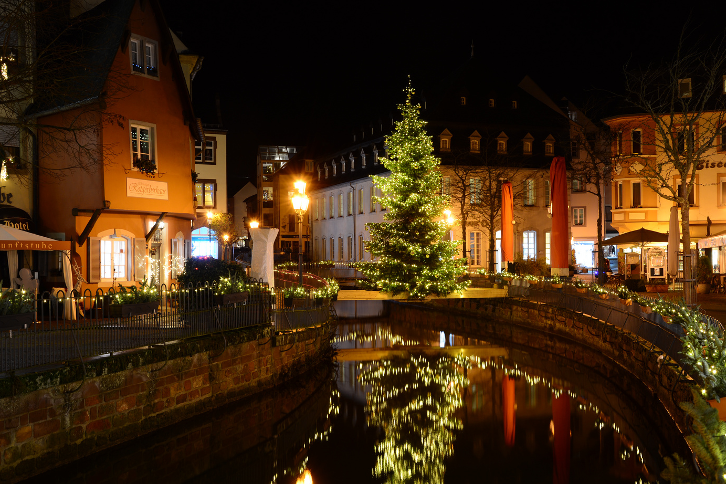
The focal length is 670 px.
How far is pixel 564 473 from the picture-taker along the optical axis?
1152 centimetres

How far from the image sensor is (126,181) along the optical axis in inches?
815

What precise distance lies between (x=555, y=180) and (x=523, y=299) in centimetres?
594

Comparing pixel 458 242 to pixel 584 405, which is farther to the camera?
pixel 458 242

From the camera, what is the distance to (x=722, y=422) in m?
6.12

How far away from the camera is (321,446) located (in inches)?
522

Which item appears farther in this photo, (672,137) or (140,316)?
(672,137)

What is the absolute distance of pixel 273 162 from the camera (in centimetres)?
7302

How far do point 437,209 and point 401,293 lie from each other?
3.77 meters

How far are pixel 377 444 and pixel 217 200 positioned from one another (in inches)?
1005

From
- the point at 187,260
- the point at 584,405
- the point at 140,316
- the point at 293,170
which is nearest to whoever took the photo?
the point at 140,316

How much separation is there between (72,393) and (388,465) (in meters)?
5.50

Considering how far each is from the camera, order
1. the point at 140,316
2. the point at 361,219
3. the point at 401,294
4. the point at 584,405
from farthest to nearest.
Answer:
the point at 361,219 → the point at 401,294 → the point at 584,405 → the point at 140,316

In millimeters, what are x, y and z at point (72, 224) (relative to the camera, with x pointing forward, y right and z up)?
(20175, -8660, 507)

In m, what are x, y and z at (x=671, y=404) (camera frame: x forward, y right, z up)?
(12.00, 5.53, -2.91)

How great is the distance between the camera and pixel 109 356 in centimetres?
1159

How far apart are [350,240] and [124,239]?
33.2 meters

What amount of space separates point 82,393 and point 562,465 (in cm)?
831

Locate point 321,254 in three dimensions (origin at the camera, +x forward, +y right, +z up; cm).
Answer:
(6043, -371, -115)

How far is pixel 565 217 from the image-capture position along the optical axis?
22.0m

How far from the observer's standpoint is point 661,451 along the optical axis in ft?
38.8

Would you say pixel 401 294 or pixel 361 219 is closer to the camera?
pixel 401 294

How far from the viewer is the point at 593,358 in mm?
20007
